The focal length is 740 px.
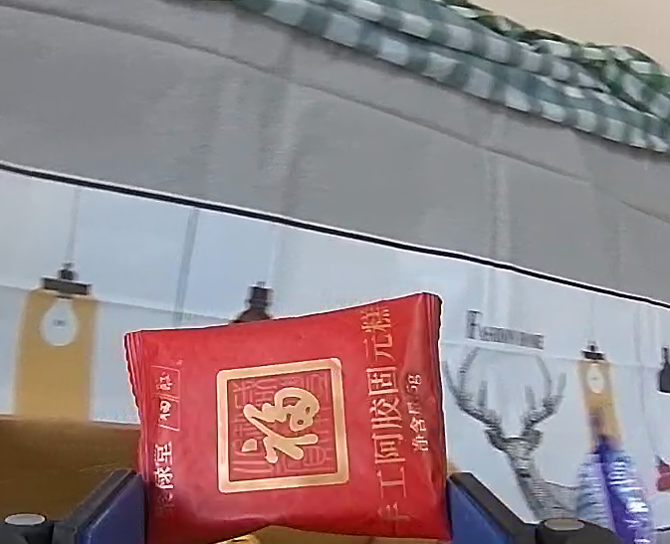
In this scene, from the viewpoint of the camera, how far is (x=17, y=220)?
1.724 feet

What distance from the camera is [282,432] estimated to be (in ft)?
0.48

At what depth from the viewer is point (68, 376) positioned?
54.2cm

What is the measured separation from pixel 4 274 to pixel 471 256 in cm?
46.5

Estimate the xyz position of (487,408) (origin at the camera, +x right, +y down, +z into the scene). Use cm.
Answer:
(15.8, 13.9, 74.6)

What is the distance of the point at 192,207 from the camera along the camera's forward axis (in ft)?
1.98

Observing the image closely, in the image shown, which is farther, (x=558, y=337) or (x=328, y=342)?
(x=558, y=337)

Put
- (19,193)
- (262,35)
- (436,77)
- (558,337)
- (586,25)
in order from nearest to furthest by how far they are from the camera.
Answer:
(19,193)
(262,35)
(436,77)
(558,337)
(586,25)

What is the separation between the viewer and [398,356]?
0.503 feet

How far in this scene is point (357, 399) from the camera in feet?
0.49

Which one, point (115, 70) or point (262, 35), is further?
point (262, 35)

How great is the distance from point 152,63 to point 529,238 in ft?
1.51

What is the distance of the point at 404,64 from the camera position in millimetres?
708

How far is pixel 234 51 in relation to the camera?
0.61 meters

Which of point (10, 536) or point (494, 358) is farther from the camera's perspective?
point (494, 358)

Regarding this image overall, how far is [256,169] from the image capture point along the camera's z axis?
2.077 feet

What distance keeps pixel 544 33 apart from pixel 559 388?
17.54 inches

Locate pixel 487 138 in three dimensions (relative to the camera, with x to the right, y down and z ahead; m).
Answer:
(0.166, -0.146, 0.787)

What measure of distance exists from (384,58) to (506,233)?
0.783 feet

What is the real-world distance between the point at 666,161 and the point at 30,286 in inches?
34.58

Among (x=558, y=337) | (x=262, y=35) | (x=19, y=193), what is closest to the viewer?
(x=19, y=193)

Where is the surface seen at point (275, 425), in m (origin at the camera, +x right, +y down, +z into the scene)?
(-0.012, 0.031, 0.147)
